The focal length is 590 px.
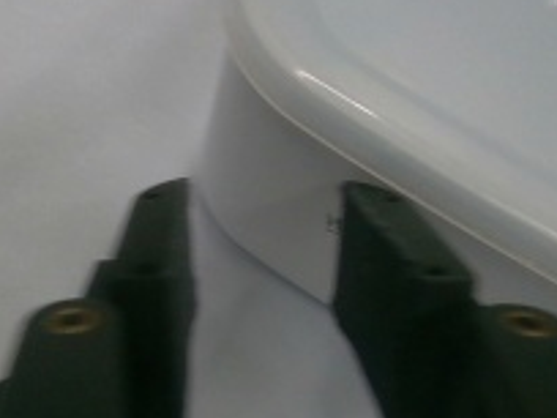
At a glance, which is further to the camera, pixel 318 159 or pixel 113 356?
pixel 318 159

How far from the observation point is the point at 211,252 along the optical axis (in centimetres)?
17.4

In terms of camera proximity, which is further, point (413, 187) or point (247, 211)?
point (247, 211)

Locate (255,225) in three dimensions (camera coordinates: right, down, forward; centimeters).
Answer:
(-0.7, 0.5, 16.7)

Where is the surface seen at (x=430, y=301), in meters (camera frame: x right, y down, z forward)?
(0.020, 0.013, 0.081)

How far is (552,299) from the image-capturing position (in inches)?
5.12

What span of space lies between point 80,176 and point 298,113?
7.7cm

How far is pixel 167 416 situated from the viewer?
8.3 cm

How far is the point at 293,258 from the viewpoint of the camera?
0.550 feet

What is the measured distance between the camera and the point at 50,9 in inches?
8.04

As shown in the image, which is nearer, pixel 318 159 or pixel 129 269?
pixel 129 269

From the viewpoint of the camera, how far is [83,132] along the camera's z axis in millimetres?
182

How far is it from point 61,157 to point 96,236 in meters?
0.029

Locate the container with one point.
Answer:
[533, 94]

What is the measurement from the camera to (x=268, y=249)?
0.171 meters

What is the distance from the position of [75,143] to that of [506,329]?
5.58 inches

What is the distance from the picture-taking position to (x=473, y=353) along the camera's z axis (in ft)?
0.251

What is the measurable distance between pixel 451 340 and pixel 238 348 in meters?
0.088
